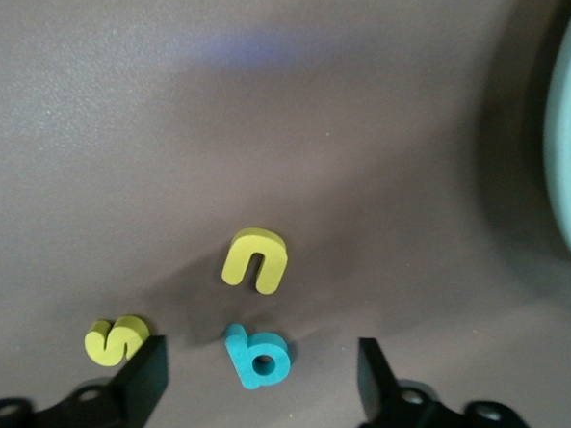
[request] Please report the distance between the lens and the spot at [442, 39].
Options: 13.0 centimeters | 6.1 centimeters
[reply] 13.0 centimeters
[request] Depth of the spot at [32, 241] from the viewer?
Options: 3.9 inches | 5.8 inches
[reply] 5.8 inches
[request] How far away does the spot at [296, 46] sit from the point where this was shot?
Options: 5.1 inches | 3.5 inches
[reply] 5.1 inches
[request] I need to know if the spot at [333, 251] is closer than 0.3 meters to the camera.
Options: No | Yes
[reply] Yes
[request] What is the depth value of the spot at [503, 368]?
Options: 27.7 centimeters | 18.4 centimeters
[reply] 18.4 centimeters
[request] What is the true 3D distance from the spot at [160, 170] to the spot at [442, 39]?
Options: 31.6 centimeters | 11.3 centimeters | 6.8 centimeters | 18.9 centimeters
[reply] 11.3 centimeters
